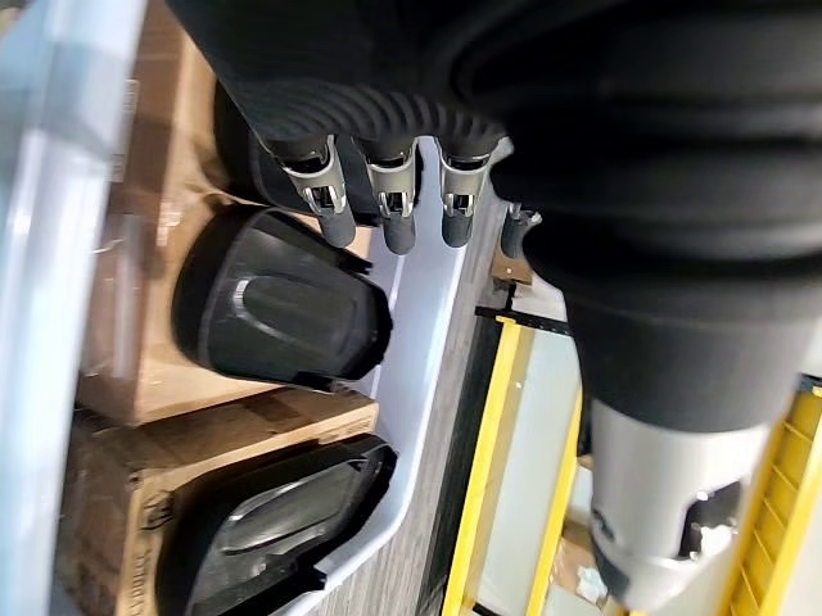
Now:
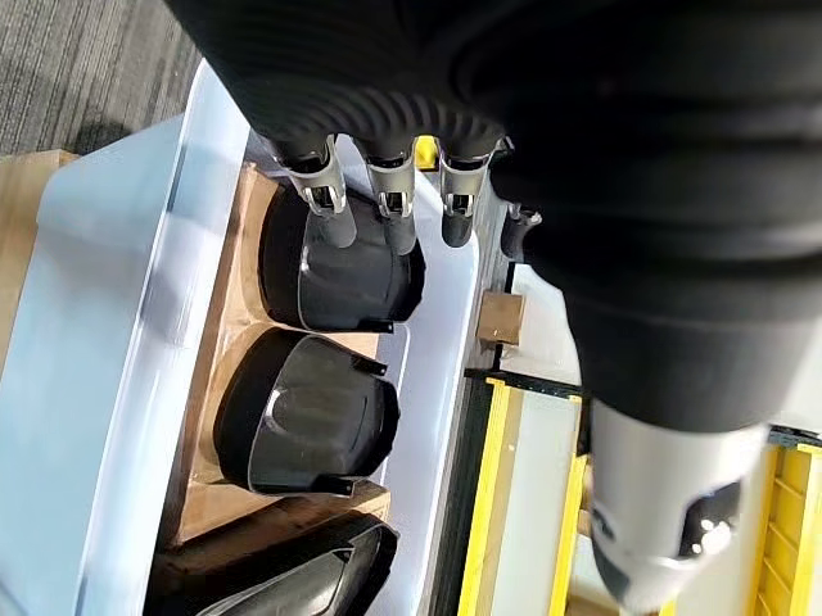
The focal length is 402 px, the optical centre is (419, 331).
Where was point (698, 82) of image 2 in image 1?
on the gripper
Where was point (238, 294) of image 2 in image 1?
[188, 154]
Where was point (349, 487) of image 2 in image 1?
[329, 383]
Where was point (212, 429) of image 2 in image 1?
[168, 305]
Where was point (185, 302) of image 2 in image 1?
[78, 103]
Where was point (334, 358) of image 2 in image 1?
[313, 251]
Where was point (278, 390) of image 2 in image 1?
[245, 275]
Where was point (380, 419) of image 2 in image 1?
[373, 328]
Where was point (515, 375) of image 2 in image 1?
[527, 315]
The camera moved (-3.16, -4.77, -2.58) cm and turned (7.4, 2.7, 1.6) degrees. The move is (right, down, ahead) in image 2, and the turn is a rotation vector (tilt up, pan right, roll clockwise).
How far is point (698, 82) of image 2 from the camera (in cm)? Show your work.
Same point in image 1: it moves with the camera, so can't triangulate
Depth ≈ 4.1 cm
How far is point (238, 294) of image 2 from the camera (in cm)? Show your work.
Same point in image 1: (188, 154)
Lens distortion: small
Without the rotation = (188, 154) rotated by (-7.4, -2.7, -1.6) degrees = (169, 215)
Parallax in y = 215 − 294 = -79 px
Pixels from centre = 215 − 331 = -116 px
Depth = (focal length × move down − pixels from centre × move ahead) / parallax = (402 × (-4.77) − (-116) × (-2.58)) / (-79) = (-1917.54 − 299.28) / (-79) = -2216.82 / (-79) = 28.1 cm
